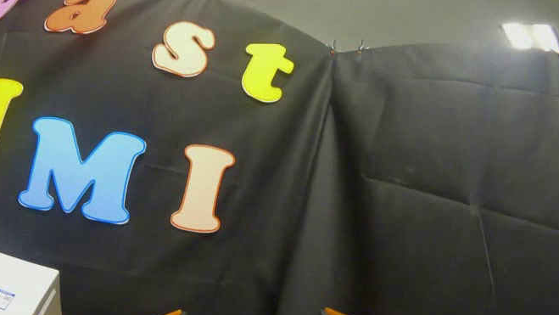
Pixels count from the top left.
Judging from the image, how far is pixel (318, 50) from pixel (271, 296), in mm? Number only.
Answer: 1013
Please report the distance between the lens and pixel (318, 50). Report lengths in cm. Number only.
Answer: 99.1
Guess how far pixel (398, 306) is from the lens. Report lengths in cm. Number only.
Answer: 54.4
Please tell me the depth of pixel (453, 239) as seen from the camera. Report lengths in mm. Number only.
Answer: 536
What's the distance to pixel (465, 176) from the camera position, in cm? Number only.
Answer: 57.7
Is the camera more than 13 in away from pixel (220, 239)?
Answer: Yes.
